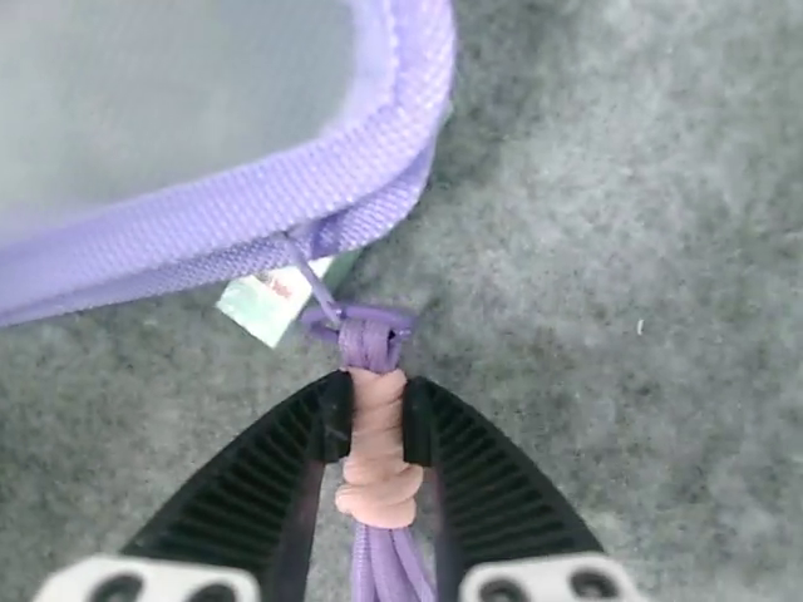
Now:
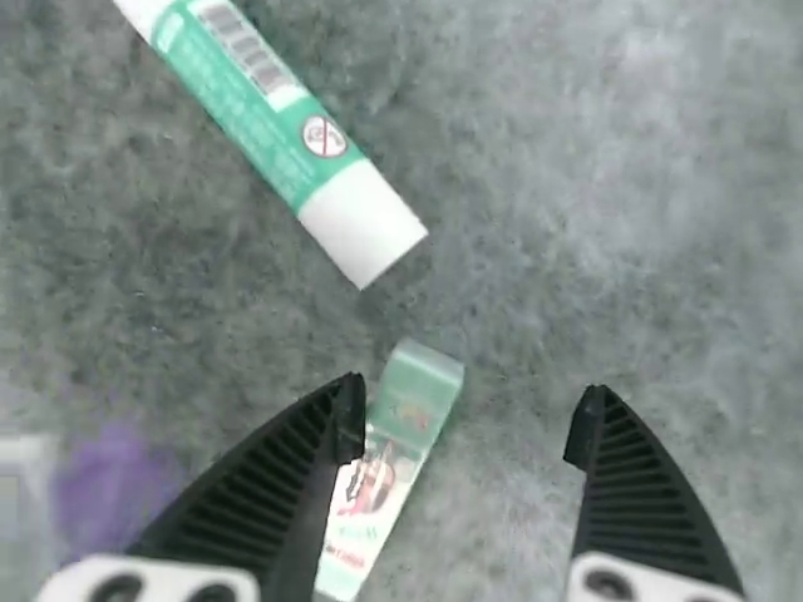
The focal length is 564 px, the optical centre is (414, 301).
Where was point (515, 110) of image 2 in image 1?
out of view
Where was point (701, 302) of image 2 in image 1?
[726, 79]
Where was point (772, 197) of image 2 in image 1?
out of view
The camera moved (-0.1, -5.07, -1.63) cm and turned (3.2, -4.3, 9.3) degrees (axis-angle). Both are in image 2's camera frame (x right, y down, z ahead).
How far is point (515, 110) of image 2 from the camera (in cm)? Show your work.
Same point in image 1: out of view, so can't triangulate
Depth by eye ≈ 13.3 cm
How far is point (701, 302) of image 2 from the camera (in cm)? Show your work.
Same point in image 1: (726, 79)
Lens distortion: small
Corrected for the turn = (726, 79) rotated by (-3.2, 4.3, -9.3) degrees = (736, 54)
Shift in y = 54 - 302 = -248 px
Pixels from centre = 54 - 301 = -247 px
Depth = (focal length × move down - pixels from centre × move ahead) / shift = (564 × (-5.07) - (-247) × (-1.63)) / (-248) = (-2859.48 - 402.61) / (-248) = -3262.09 / (-248) = 13.2 cm
